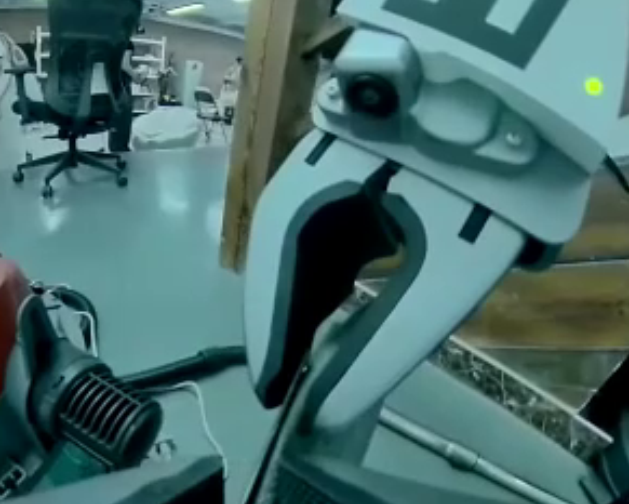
<question>The spot at (513, 228) is how far from the camera? (Unit: centimeters) Leave out the unit.</question>
<answer>10.7</answer>
<question>Which has the lower depth value, the spot at (141, 310) or the spot at (150, 167)?</question>
<answer>spot at (141, 310)</answer>
<question>Along the viewing direction, how far away is the spot at (78, 22)? (Unit: centimeters) Leave out the unit.</question>
<answer>109.7</answer>
<question>For this photo, is the spot at (206, 288) or the spot at (169, 109) closer to the camera?</question>
<answer>spot at (206, 288)</answer>
<question>What's the depth of the spot at (400, 362) in this frame? (Unit: centimeters) Leave out the unit.</question>
<answer>10.4</answer>
